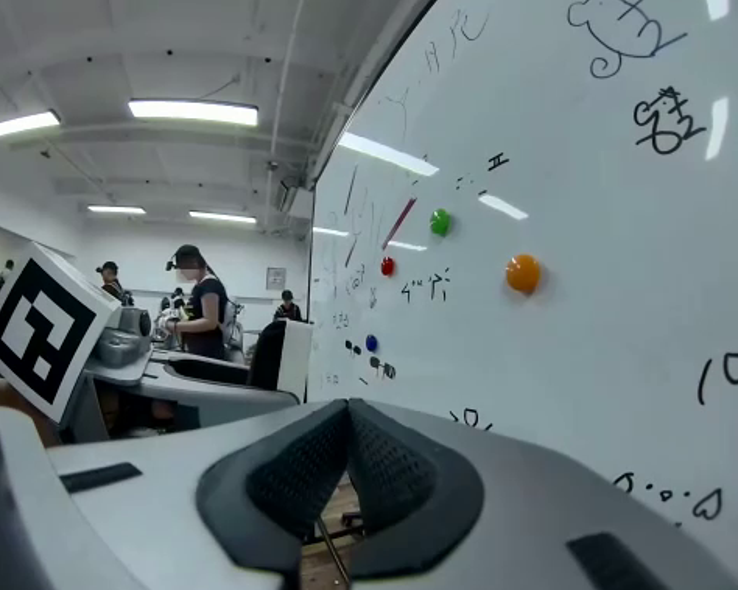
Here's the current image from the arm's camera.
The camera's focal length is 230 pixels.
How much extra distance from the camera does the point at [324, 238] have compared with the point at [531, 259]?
56.9 centimeters.

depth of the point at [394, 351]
34.8 centimeters.

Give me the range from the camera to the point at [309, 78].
192.1 centimeters.

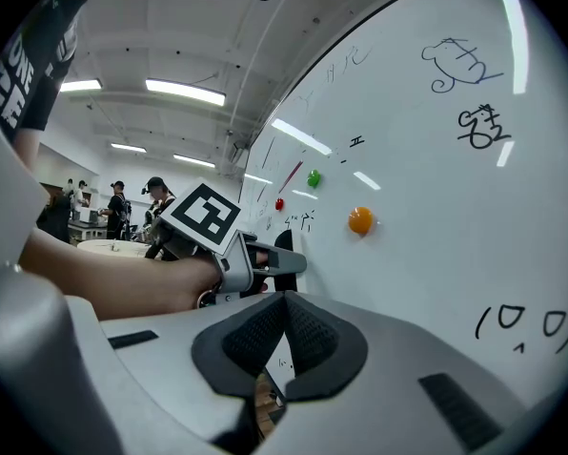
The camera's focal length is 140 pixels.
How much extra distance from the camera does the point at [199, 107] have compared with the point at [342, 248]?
206.3 centimeters.

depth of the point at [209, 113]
246.0 centimeters.

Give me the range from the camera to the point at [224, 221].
13.5 centimeters.

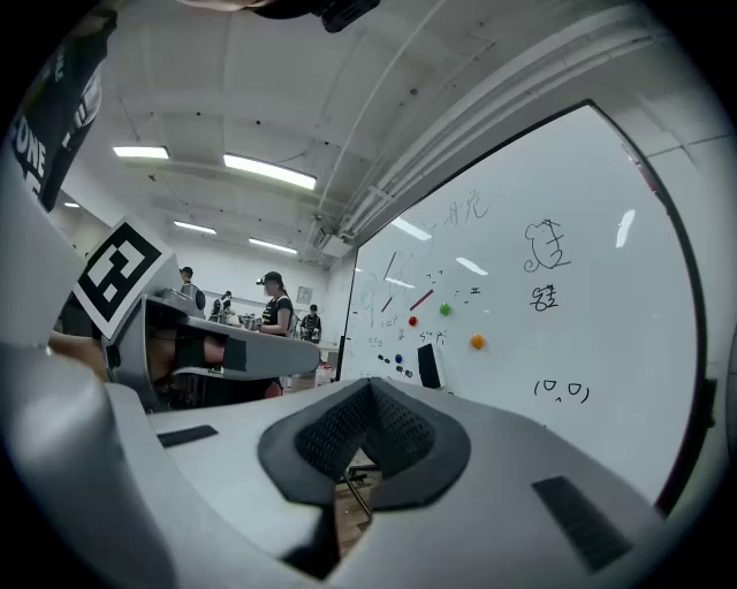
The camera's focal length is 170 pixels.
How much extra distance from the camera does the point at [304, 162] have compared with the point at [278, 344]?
222.4 centimeters.

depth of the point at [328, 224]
364.2 centimeters.

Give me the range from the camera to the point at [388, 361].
59.5 centimeters.

